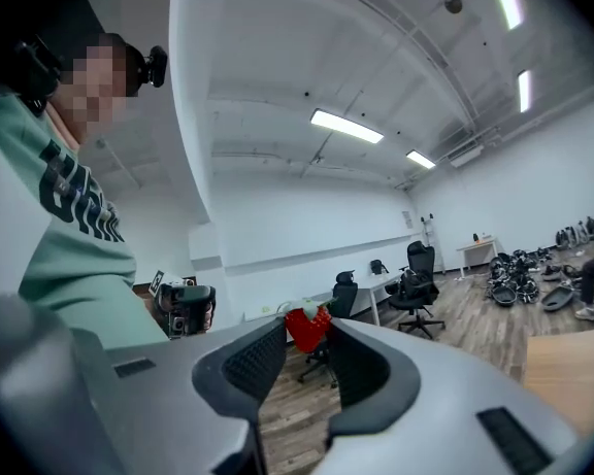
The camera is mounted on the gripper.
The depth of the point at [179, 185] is 4.1ft.
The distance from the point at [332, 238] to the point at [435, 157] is 12.9ft.
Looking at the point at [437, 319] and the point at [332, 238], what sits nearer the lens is the point at [437, 319].
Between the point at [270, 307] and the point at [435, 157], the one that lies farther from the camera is the point at [435, 157].
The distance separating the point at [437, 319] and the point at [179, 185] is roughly 11.5ft.
